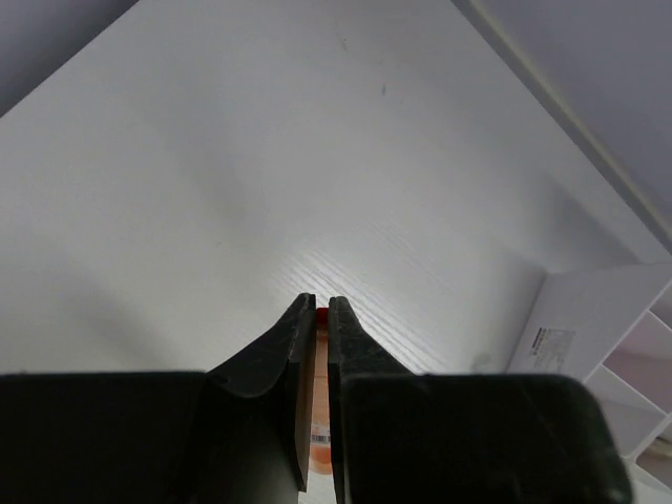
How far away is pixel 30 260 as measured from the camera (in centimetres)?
26.0

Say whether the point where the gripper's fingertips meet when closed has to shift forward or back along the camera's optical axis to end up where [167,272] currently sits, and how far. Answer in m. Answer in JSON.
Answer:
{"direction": "forward", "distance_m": 0.140}

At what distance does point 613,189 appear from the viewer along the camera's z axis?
1.586ft

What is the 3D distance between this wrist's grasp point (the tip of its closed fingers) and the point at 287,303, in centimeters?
17.5

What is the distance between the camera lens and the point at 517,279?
41.1 centimetres

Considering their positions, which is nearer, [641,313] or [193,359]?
[193,359]

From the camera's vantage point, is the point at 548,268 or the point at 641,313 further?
the point at 548,268

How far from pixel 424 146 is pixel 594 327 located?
21.4 cm

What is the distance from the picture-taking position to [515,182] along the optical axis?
0.42 metres

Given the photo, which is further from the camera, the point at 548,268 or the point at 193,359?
the point at 548,268

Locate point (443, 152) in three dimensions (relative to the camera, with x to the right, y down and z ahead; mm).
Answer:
(99, -100, 390)

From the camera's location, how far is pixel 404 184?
1.215 ft

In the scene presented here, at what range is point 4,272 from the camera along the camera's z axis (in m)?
0.25

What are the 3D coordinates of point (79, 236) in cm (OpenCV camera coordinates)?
(-17.3, -1.4, 27.1)

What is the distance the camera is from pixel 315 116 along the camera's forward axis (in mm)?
343

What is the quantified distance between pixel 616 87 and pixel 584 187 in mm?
106

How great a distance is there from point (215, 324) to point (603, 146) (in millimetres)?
487

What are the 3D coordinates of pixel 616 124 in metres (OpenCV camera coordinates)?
(0.315, -0.151, 0.461)

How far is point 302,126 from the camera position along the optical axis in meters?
0.34

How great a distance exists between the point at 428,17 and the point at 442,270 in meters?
0.25

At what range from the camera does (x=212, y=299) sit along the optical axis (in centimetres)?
29.9

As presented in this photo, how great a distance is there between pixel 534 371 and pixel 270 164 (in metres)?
0.29

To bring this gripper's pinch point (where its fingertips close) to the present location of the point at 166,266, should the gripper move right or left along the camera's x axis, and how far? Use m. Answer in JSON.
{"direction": "left", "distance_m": 0.116}

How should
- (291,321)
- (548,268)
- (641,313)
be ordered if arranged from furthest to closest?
(548,268) → (641,313) → (291,321)

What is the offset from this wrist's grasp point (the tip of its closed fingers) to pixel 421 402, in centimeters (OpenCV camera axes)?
(1.2, -0.5, -11.7)

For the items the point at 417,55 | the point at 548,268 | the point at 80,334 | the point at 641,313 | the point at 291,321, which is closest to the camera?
the point at 291,321

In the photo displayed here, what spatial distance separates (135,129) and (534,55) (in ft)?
1.37
